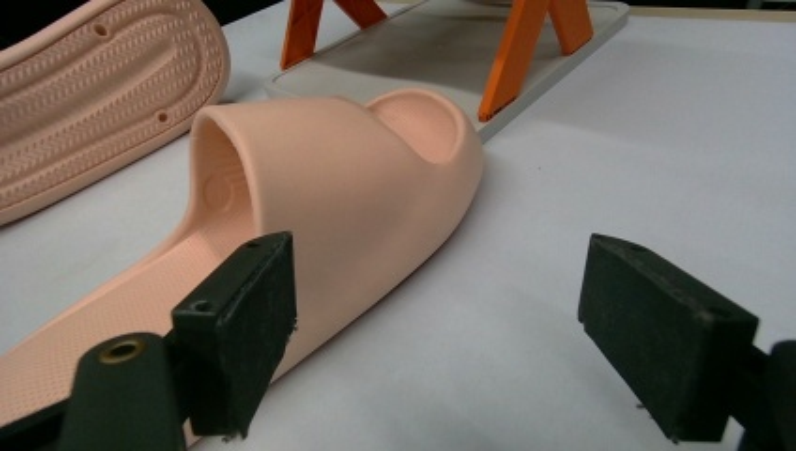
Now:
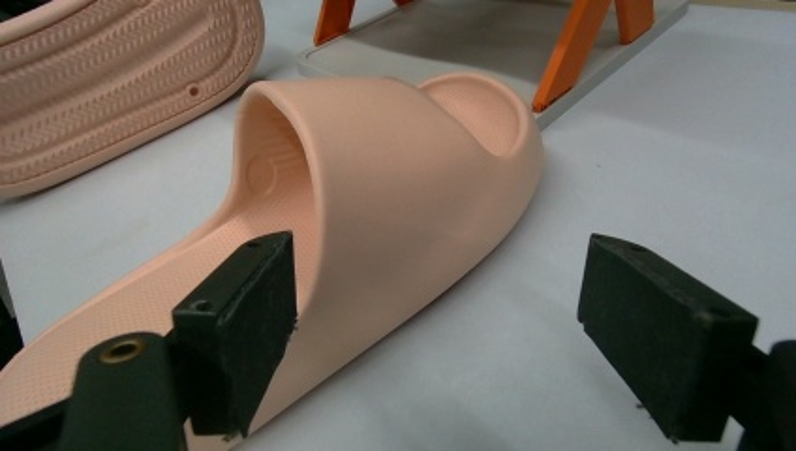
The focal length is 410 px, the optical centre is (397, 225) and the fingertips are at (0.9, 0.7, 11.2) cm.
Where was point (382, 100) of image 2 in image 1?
[322, 118]
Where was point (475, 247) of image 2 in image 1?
[417, 248]
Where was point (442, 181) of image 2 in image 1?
[378, 188]
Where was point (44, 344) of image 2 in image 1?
[18, 356]
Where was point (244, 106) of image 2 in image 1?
[196, 129]
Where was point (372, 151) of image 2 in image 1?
[309, 164]
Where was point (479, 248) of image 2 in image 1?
[422, 249]
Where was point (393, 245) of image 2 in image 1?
[333, 249]
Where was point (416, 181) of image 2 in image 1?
[353, 190]
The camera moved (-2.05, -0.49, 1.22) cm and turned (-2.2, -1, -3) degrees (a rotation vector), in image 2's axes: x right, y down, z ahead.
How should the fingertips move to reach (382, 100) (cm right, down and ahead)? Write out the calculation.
In image 1: (322, 118)
Lens distortion: small
Corrected for the turn = (322, 118) rotated by (2.2, 1, 3) degrees = (335, 98)
Disparity in x = 335 - 382 = -47 px
Pixels from centre = 335 - 397 = -62 px
Depth = (focal length * move right - pixels from centre * move ahead) / disparity = (410 * (-2.05) - (-62) * 1.22) / (-47) = (-840.5 - (-75.64)) / (-47) = -764.86 / (-47) = 16.3 cm
Right of the camera = (x - centre x) * depth / focal length = (382 - 397) * 16.3 / 410 = -0.6 cm
Down from the camera = (y - centre y) * depth / focal length = (100 - 225) * 16.3 / 410 = -5.0 cm
Offset = (right, down, depth) - fingertips = (-0.6, -5.0, 16.3) - (0.9, 0.7, 11.2) = (-1.5, -5.7, 5.1) cm
Would closing now pinch that exact spot? no
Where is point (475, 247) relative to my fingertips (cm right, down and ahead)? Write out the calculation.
In image 1: (417, 248)
Lens distortion: small
Corrected for the turn = (417, 248) rotated by (2.2, 1, 3) degrees = (423, 233)
Disparity in x = 423 - 475 = -52 px
Pixels from centre = 423 - 397 = 26 px
Depth = (focal length * move right - pixels from centre * move ahead) / disparity = (410 * (-2.05) - 26 * 1.22) / (-52) = (-840.5 - 31.72) / (-52) = -872.22 / (-52) = 16.8 cm
Right of the camera = (x - centre x) * depth / focal length = (475 - 397) * 16.8 / 410 = 3.2 cm
Down from the camera = (y - centre y) * depth / focal length = (247 - 225) * 16.8 / 410 = 0.9 cm
Offset = (right, down, depth) - fingertips = (3.2, 0.9, 16.8) - (0.9, 0.7, 11.2) = (2.3, 0.2, 5.6) cm
Would closing now pinch that exact spot? no
